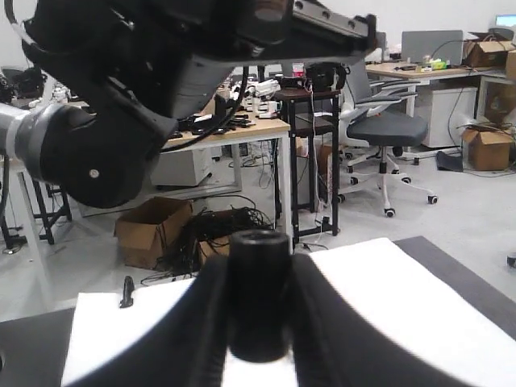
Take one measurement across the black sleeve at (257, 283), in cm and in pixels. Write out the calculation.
Physical size: about 3.4 cm
Edges: (255, 362), (260, 230)
Apparent size = sqrt((260 - 255)^2 + (362 - 230)^2) = 132 px
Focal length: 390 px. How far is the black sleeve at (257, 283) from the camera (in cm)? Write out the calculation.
Distance = focal length * physical size / apparent size = 390 * 3.4 / 132 = 10.0 cm
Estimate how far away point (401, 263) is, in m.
0.731
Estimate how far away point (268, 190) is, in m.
3.025
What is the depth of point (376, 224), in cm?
240.4
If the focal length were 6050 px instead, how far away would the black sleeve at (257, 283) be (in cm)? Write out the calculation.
Distance = focal length * physical size / apparent size = 6050 * 3.4 / 132 = 155.8 cm
